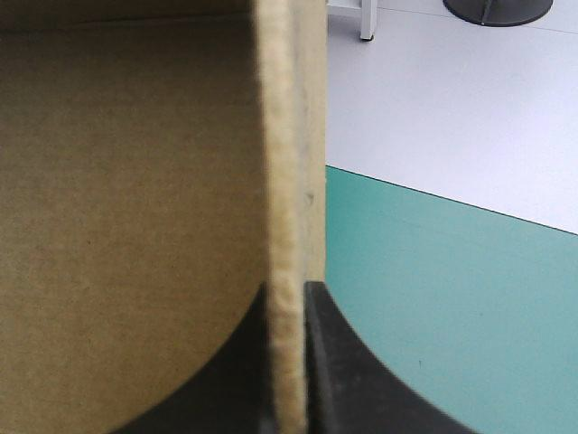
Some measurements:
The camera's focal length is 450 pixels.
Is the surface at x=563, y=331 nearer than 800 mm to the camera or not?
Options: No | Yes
Yes

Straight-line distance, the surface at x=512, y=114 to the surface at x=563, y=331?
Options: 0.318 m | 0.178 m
0.318 m

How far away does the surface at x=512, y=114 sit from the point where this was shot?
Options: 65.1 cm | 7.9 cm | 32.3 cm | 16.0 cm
65.1 cm

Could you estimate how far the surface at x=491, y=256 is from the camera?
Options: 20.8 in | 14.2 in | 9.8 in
20.8 in

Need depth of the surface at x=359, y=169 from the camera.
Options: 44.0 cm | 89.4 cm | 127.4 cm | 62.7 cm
62.7 cm

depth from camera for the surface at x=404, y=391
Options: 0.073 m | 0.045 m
0.073 m

